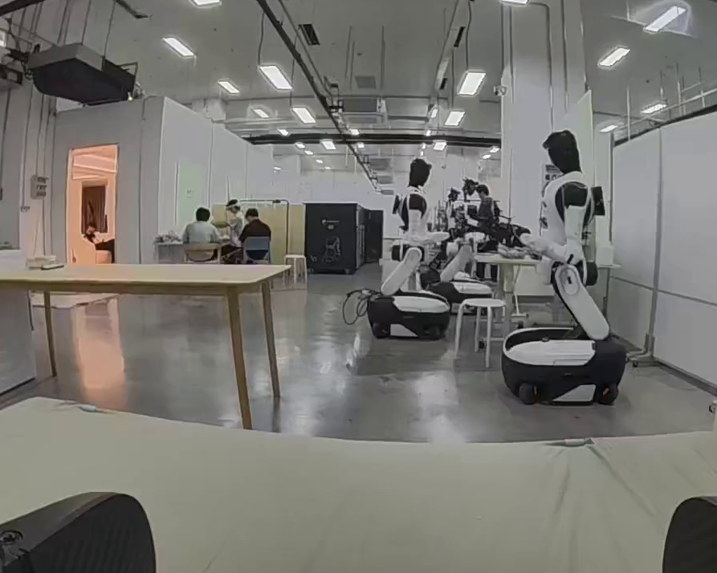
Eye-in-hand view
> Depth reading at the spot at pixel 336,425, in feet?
7.4 ft.
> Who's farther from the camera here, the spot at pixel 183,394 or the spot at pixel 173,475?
The spot at pixel 183,394.
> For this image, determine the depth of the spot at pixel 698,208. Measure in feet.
7.8 ft.
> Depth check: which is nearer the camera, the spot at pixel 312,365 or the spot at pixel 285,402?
The spot at pixel 285,402.
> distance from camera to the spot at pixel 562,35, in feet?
16.9 ft.
